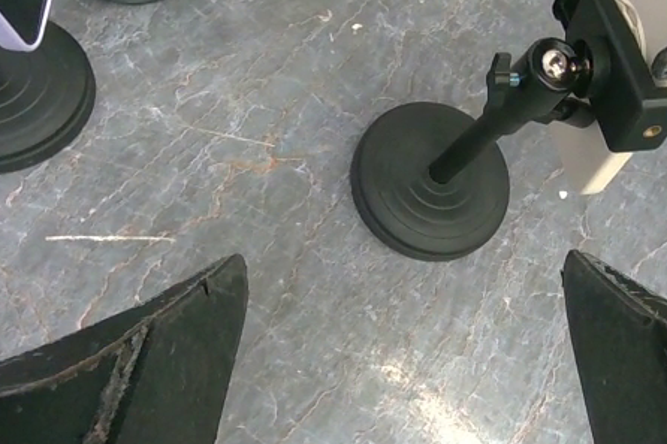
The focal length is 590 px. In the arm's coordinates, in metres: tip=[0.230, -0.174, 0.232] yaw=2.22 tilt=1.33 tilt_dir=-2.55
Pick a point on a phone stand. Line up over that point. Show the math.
Phone stand: pixel (2, 109)
Where the gripper would land: (316, 378)
Error right in the picture ≈ -0.194 m
Error up in the picture ≈ 0.140 m
Picture right, in the arm's axes = (cos(yaw), sin(yaw)) = (cos(2.22), sin(2.22)) = (-0.605, 0.797)
Picture up, in the arm's axes = (-sin(yaw), cos(yaw)) = (-0.797, -0.605)
Move = error right * picture right + error up * picture up = -0.194 * (-0.605, 0.797) + 0.140 * (-0.797, -0.605) = (0.006, -0.239) m
Goal = tip + move = (0.230, -0.174) + (0.006, -0.239) = (0.236, -0.413) m
Distance to move = sqrt(0.006^2 + (-0.239)^2) = 0.239 m
Lined up before moving (within 0.02 m)? 0.239 >= 0.02, so no
